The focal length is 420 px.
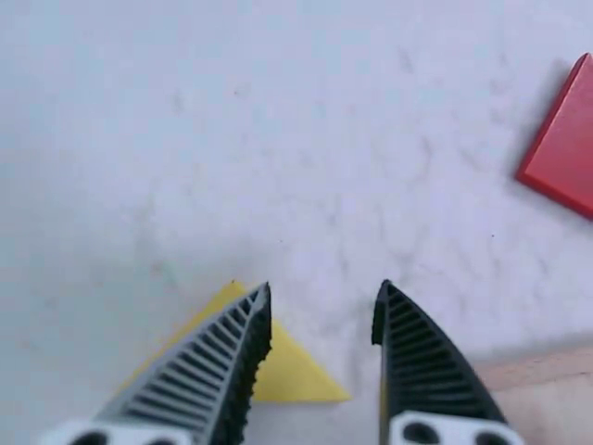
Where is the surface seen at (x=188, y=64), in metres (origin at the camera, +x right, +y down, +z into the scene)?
(-0.051, -0.075, 0.199)

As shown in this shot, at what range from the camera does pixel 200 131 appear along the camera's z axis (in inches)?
7.62

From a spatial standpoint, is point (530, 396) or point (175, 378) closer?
point (175, 378)

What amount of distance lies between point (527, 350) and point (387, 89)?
128 mm

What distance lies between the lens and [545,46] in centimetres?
19.5

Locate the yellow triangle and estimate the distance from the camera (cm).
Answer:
(288,375), 17.2 cm

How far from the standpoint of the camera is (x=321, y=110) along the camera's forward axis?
0.194 m

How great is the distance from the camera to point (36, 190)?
0.191m

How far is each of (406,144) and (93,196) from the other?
143 millimetres

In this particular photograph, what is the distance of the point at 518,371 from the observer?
0.563ft

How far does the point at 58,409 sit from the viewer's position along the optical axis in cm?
17.4

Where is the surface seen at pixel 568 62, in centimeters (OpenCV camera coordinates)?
(12.6, -7.4, 19.3)

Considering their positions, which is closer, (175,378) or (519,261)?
(175,378)

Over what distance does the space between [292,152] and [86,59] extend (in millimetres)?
109

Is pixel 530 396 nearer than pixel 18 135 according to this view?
Yes

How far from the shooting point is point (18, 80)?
20.1 centimetres

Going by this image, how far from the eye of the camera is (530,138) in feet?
0.618
